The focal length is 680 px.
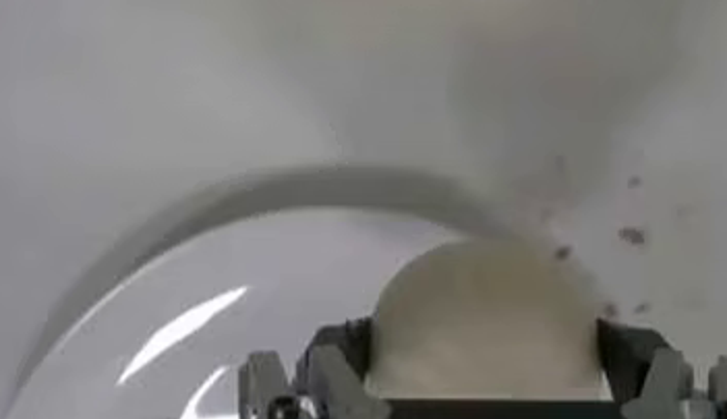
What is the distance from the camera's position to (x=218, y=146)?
1.219 ft

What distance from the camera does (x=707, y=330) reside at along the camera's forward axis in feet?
1.191

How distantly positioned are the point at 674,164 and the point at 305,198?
20.9 centimetres

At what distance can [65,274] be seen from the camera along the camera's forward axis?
1.203ft

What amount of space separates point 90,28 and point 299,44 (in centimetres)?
11.0

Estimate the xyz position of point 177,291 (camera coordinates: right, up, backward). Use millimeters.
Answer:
(-89, -39, -348)

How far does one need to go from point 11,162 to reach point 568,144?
295mm

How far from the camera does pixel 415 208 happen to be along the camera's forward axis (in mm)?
369

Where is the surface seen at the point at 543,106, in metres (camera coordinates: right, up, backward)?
(0.102, 0.058, -0.372)

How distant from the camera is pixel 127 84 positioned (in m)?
0.374

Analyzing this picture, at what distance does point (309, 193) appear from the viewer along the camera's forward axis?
36.9cm

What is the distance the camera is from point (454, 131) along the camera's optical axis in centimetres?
37.2

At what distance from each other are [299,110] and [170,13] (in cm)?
8.7

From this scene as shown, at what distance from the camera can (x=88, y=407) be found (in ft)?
1.136

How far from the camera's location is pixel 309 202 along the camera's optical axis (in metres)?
0.369

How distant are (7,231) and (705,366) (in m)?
0.377

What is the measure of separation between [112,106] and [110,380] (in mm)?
139

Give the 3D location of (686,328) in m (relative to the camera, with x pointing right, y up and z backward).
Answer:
(0.181, -0.067, -0.363)
